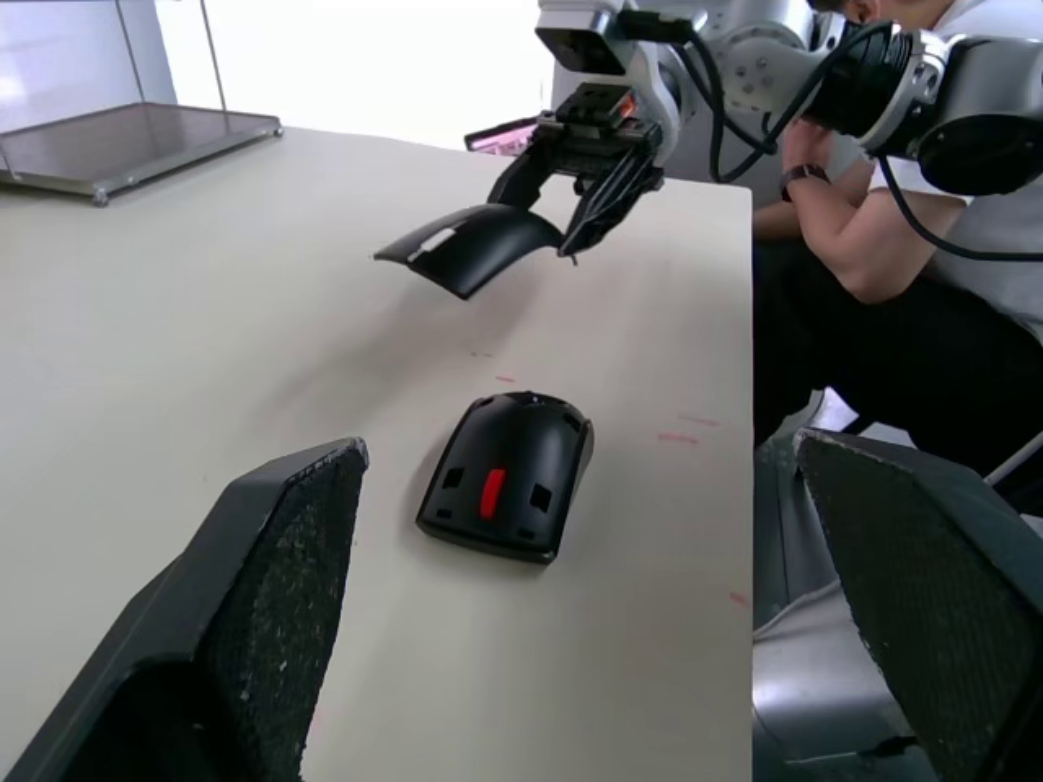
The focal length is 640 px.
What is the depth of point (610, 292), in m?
0.461
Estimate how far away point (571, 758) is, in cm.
19.0
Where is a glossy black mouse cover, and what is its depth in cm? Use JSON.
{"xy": [515, 456], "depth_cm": 26.0}
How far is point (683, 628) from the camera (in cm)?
23.1
